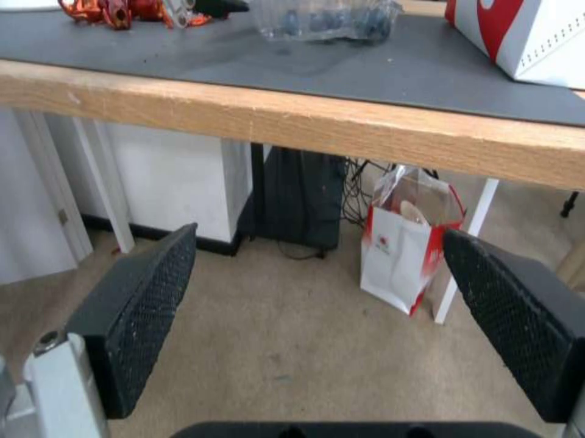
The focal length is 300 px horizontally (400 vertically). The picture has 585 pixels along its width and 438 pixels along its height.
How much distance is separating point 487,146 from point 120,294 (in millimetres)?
219

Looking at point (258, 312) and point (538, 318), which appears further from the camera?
point (258, 312)

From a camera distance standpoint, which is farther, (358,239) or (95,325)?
(358,239)

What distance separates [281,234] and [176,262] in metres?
1.173

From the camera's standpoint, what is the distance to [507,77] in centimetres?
28.2

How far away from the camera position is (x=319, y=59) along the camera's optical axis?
1.008 feet

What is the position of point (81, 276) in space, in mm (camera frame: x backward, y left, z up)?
(-1213, 880, -168)

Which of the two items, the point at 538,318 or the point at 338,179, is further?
the point at 338,179

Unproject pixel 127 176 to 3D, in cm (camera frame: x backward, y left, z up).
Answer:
(-118.7, 67.5, 13.8)

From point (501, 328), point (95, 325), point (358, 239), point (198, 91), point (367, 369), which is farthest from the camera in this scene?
point (358, 239)

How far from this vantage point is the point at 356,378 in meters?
0.966

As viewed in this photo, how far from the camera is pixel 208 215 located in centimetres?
119.8

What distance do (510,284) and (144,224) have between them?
139.9 centimetres

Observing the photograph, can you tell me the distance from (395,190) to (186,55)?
0.977 meters

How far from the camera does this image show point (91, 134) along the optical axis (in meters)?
1.047

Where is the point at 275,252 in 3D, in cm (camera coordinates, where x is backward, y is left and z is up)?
(-128.1, 8.3, -10.0)

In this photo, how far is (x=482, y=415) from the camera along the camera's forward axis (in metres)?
0.895

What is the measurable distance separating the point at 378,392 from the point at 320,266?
42.9 centimetres

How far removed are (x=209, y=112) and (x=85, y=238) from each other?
132.4cm

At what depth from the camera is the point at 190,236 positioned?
0.112 m

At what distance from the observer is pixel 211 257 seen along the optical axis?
1.265 m

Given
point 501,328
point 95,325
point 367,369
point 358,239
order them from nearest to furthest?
point 95,325
point 501,328
point 367,369
point 358,239

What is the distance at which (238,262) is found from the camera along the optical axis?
124.9 centimetres
